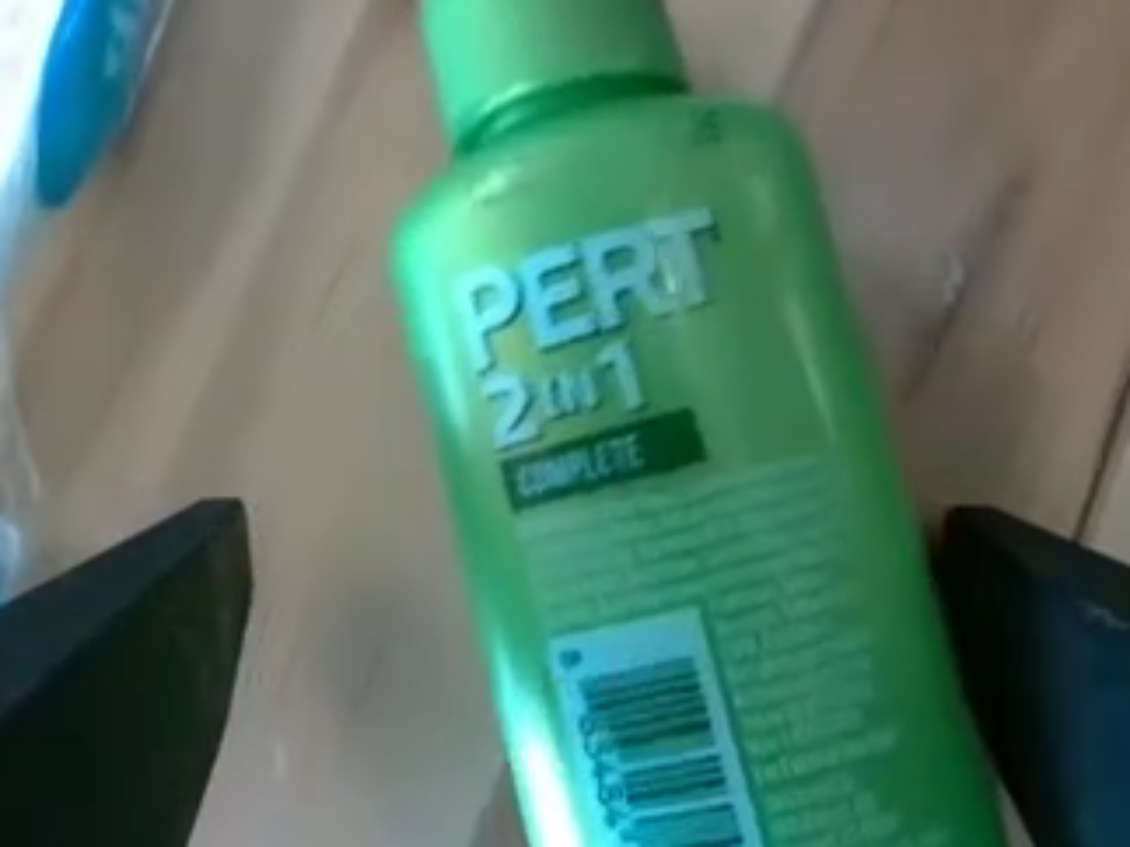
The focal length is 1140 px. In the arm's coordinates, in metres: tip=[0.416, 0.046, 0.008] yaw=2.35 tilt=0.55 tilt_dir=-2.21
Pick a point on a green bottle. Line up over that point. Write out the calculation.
Green bottle: at (680, 547)
Where the gripper would land: (598, 577)
Offset right in the picture ≈ 0.006 m
Offset up in the picture ≈ 0.002 m
Picture right, in the arm's axes = (cos(yaw), sin(yaw)) = (cos(2.35), sin(2.35)) = (-0.703, 0.711)
Picture up, in the arm's axes = (-sin(yaw), cos(yaw)) = (-0.711, -0.703)
Move = offset right × picture right + offset up × picture up = 0.006 × (-0.703, 0.711) + 0.002 × (-0.711, -0.703) = (-0.006, 0.003) m
New position = tip + move = (0.416, 0.046) + (-0.006, 0.003) = (0.410, 0.049) m
Distance to move = √((-0.006)² + 0.003²) = 0.007 m
Lined up before moving (within 0.02 m)? 0.007 < 0.02, so yes
